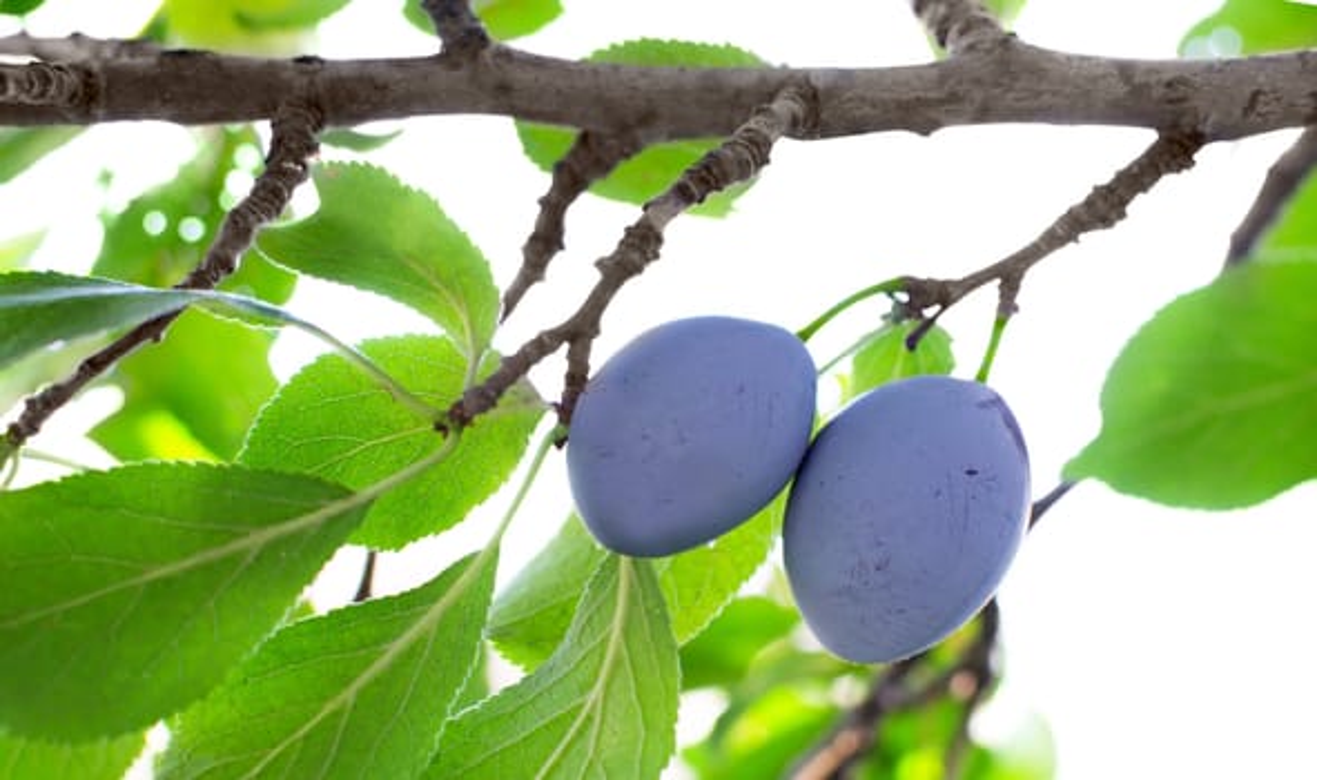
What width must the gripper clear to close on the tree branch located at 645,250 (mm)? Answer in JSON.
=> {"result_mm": 5}
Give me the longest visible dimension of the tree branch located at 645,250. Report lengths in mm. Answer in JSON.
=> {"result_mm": 69}
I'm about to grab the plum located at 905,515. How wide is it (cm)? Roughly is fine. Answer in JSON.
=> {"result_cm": 3}
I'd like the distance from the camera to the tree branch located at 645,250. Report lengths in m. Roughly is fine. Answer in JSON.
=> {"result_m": 0.36}
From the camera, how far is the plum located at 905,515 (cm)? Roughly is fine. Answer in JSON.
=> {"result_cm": 38}
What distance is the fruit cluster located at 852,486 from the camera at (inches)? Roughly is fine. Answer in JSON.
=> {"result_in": 15}
